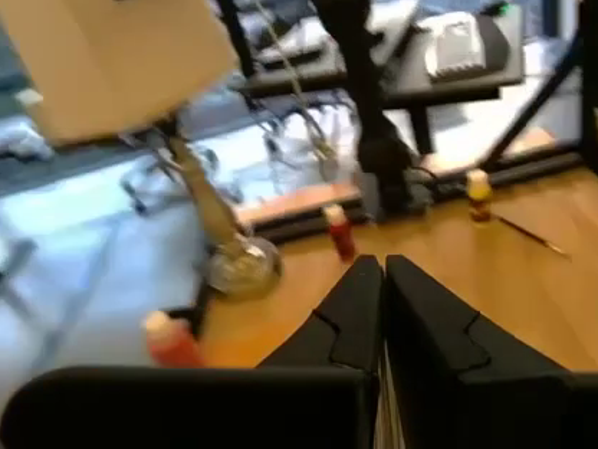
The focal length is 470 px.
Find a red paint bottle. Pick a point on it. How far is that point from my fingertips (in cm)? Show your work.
Where the fingertips would meet: at (378, 276), depth ≈ 11.0 cm
Red paint bottle: at (168, 338), depth ≈ 54.6 cm
Forward = object depth - fingertip depth = 54.6 - 11.0 = 43.6 cm
Right of the fingertips ≈ -20.6 cm
Down from the fingertips ≈ 15.1 cm
Straight-line distance = √(forward² + right² + down²) = √(43.6² + (-20.6)² + 15.1²) = 50.5 cm
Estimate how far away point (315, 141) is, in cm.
311.5
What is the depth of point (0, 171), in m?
1.96
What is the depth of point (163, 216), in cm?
284.7
